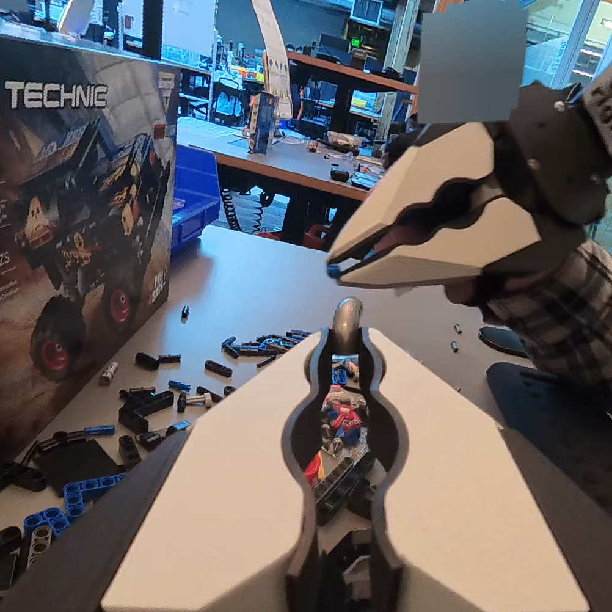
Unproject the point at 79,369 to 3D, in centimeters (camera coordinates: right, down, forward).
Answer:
(-14.2, 4.4, 32.3)

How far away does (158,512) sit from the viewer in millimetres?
75

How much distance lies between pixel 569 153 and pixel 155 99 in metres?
0.27

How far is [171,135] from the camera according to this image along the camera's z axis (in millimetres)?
419

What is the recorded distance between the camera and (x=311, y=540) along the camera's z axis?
68mm

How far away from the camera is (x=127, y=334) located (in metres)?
0.40

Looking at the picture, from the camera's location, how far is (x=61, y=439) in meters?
0.27

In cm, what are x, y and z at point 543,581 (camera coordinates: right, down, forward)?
(3.2, 3.7, 5.9)

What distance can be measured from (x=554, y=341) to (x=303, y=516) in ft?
1.10

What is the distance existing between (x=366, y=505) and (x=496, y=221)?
0.16 m

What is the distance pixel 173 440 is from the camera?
0.09 m

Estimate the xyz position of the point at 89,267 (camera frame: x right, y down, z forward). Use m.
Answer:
(-0.127, -0.018, 0.314)

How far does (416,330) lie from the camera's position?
0.54 meters

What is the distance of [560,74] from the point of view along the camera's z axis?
4.72 m

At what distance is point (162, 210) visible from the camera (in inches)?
16.84
